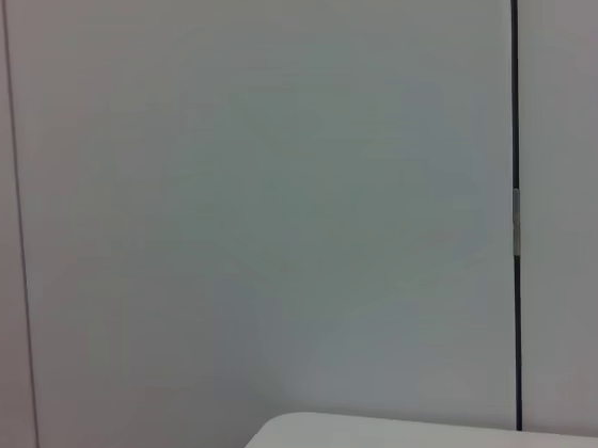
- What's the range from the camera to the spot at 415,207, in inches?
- Approximately 18.1 inches
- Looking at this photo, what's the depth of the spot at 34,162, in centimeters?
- Approximately 55.0 centimeters
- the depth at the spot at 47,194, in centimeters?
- Approximately 55.1 centimeters
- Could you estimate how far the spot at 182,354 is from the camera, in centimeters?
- Approximately 53.4 centimeters
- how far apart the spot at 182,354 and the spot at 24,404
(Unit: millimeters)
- Approximately 173 millimeters
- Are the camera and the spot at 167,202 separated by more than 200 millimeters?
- Yes
